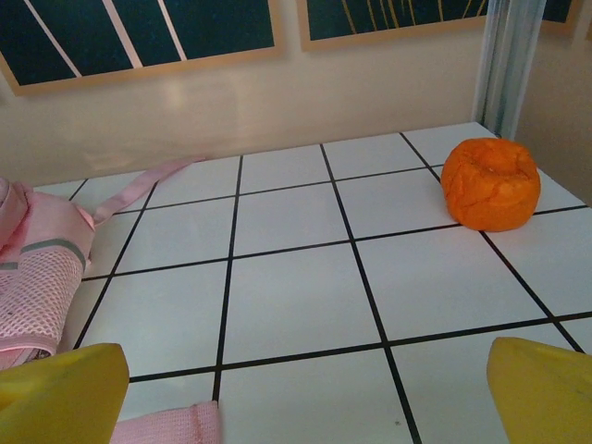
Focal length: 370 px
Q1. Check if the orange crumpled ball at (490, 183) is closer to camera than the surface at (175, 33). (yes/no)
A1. yes

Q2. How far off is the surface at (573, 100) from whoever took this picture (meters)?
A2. 0.359 meters

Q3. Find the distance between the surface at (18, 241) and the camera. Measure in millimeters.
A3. 289 millimeters

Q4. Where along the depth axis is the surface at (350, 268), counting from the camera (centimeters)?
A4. 27.0 centimeters

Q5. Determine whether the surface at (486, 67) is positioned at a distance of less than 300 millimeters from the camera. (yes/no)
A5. no

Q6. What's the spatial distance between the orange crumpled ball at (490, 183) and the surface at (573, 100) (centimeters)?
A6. 19.5 centimeters

